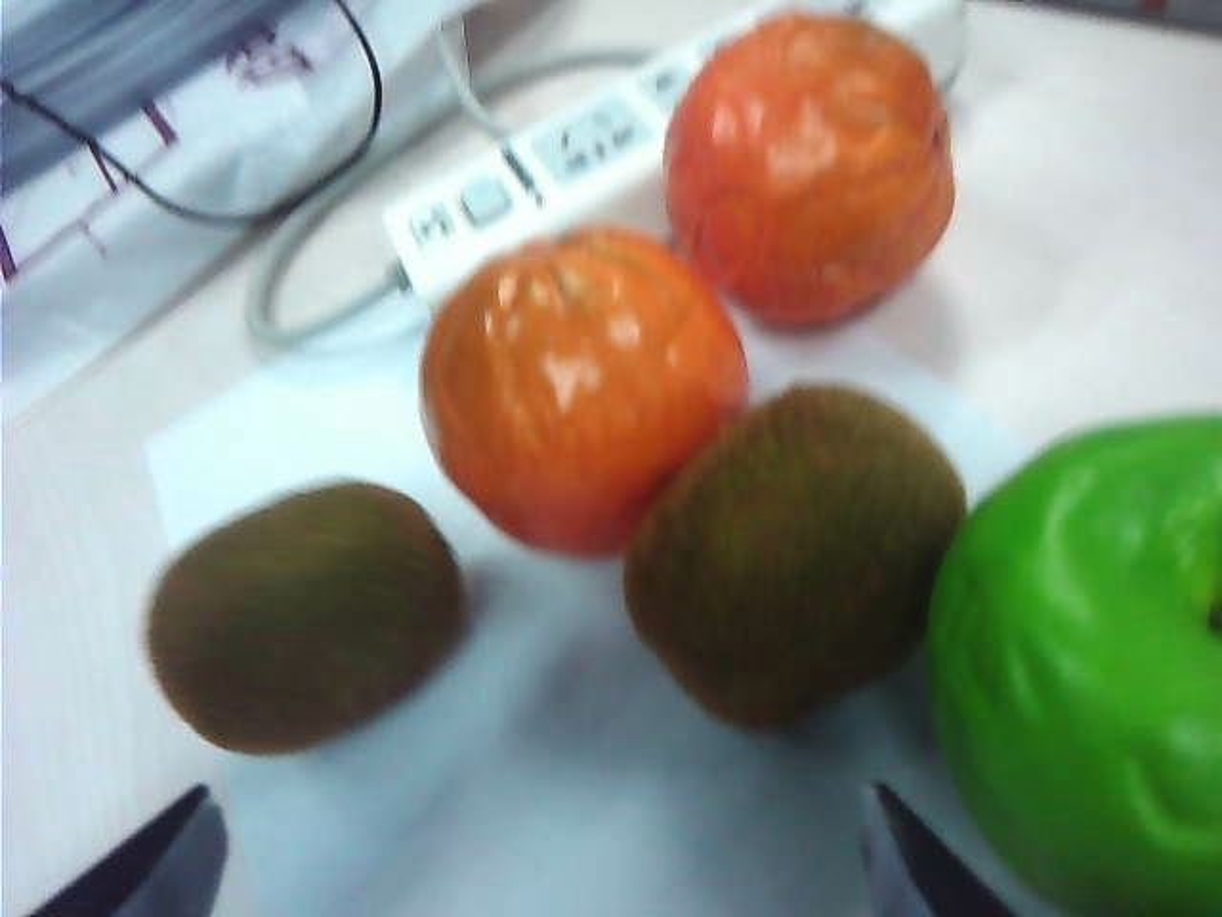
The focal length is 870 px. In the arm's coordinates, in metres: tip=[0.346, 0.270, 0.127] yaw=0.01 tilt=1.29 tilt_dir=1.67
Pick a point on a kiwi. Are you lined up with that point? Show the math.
Kiwi: at (783, 562)
Spot straight below the gripper: below the image
Offset right in the image ~ 0.026 m
Offset up in the image ~ 0.052 m
Image right, in the arm's axes = (cos(yaw), sin(yaw)) = (cos(0.01), sin(0.01)) = (1.000, 0.010)
Image up, in the arm's axes = (-sin(yaw), cos(yaw)) = (-0.010, 1.000)
Move = offset right * image right + offset up * image up = 0.026 * (1.000, 0.010) + 0.052 * (-0.010, 1.000) = (0.025, 0.052) m
New position = tip + move = (0.346, 0.270) + (0.025, 0.052) = (0.371, 0.322) m
Distance to move = sqrt(0.025**2 + 0.052**2) = 0.058 m
Lined up (within 0.02 m)? 0.058 >= 0.02, so no
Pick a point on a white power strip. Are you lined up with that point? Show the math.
White power strip: at (587, 163)
Spot straight below the gripper: below the image
Offset right in the image ~ -0.020 m
Offset up in the image ~ 0.215 m
Image right, in the arm's axes = (cos(yaw), sin(yaw)) = (cos(0.01), sin(0.01)) = (1.000, 0.010)
Image up, in the arm's axes = (-sin(yaw), cos(yaw)) = (-0.010, 1.000)
Move = offset right * image right + offset up * image up = -0.020 * (1.000, 0.010) + 0.215 * (-0.010, 1.000) = (-0.022, 0.215) m
New position = tip + move = (0.346, 0.270) + (-0.022, 0.215) = (0.324, 0.485) m
Distance to move = sqrt((-0.022)**2 + 0.215**2) = 0.216 m
Lined up (within 0.02 m)? 0.216 >= 0.02, so no
